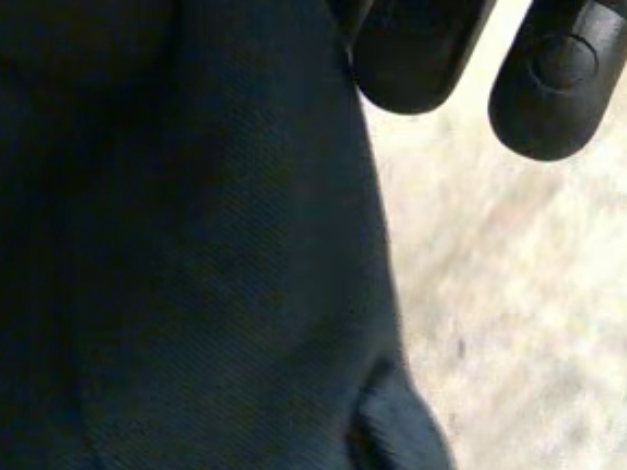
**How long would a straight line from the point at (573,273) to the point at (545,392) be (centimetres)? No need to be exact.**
9 centimetres

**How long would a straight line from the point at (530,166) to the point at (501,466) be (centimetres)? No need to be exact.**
23 centimetres

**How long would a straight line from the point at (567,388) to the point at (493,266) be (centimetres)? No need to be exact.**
11 centimetres

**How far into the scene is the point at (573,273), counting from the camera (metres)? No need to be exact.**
0.68 metres

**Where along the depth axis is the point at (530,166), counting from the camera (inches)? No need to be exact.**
28 inches

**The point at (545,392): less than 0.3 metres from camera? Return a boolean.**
False

